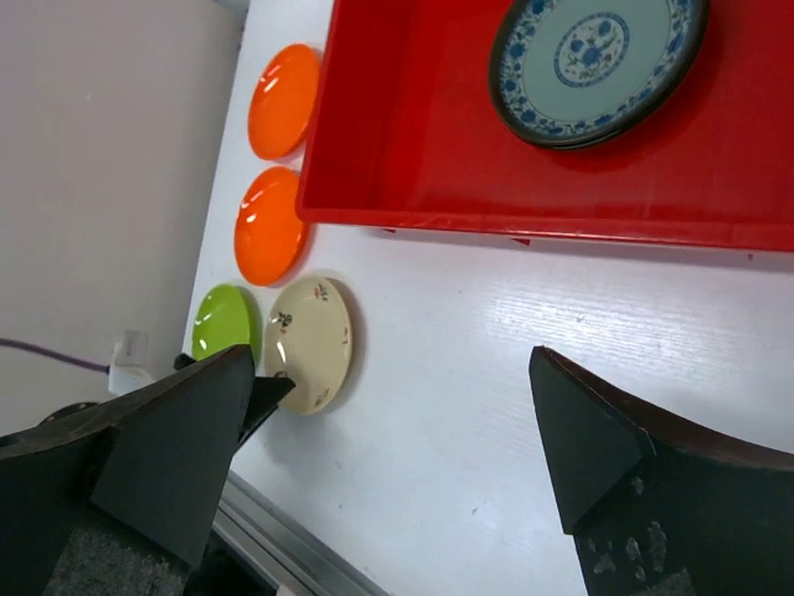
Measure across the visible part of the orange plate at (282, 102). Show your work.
Real span ≈ 14.8 cm
Edges: (266, 158), (299, 43)
Apparent span = √((299 - 266)² + (158 - 43)²) = 120 px
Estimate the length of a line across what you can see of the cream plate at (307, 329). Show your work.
Real span ≈ 14.7 cm
Edges: (308, 277), (308, 412)
Apparent span = 412 - 277 = 135 px
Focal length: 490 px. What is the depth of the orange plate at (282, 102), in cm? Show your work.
Distance from the camera = focal length × real span / apparent span = 490 × 14.8 / 120 = 60.4 cm
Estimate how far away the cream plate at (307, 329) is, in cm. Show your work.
Distance from the camera = focal length × real span / apparent span = 490 × 14.7 / 135 = 53.4 cm
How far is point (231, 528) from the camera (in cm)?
59.4
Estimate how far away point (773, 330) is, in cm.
27.7
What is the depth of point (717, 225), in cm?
23.4
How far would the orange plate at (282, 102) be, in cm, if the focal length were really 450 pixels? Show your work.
Distance from the camera = focal length × real span / apparent span = 450 × 14.8 / 120 = 55.5 cm
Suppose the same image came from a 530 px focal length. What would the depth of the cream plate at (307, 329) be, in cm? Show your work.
Distance from the camera = focal length × real span / apparent span = 530 × 14.7 / 135 = 57.7 cm
